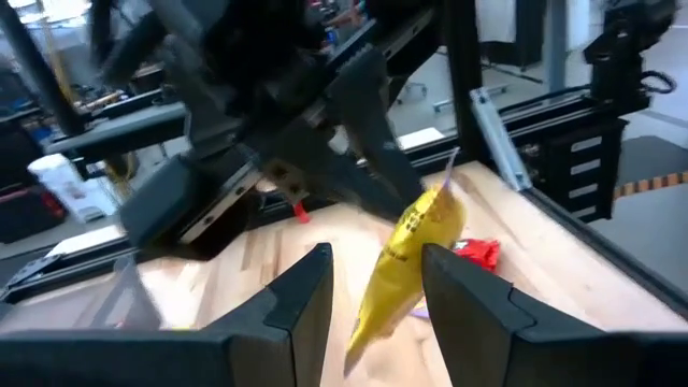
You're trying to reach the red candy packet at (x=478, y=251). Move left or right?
Right, that's it.
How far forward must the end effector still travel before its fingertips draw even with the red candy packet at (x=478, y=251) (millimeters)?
Around 200mm forward.
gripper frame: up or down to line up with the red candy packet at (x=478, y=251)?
It's down.
